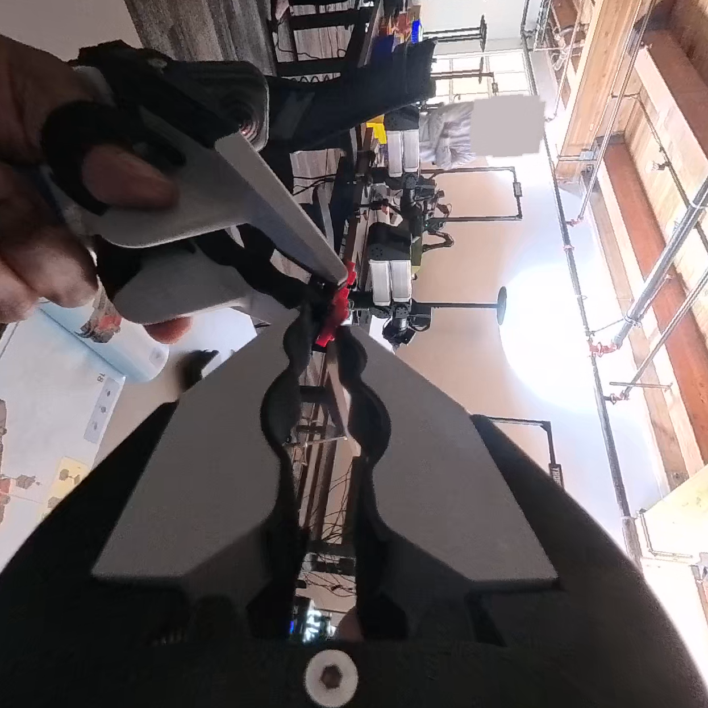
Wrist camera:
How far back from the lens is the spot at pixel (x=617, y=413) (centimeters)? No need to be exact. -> about 435 cm
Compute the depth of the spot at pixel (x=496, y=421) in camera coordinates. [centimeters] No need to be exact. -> about 412 cm
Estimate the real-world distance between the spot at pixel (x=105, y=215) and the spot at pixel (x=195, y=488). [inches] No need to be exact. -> about 4 in
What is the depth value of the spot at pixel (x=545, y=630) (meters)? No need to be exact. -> about 0.06 m
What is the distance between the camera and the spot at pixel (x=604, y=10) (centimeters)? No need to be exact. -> about 494 cm
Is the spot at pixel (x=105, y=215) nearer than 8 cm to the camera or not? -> no
